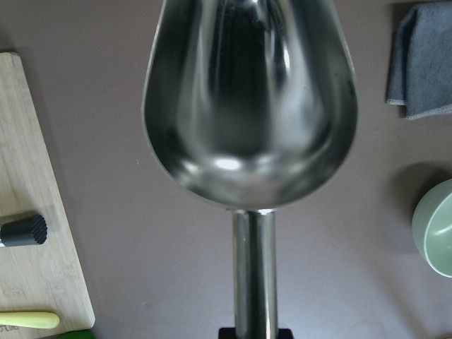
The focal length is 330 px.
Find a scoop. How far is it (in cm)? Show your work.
Position in the image: (250, 105)
Endpoints: (165, 169), (336, 169)
Apparent size = 336 - 165 = 171 px
Actual size ≈ 7.2 cm
Distance from the camera = focal length · actual size / apparent size = 330 · 7.2 / 171 = 13.9 cm
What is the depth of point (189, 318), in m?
0.44
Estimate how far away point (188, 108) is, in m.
0.14
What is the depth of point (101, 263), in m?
0.40
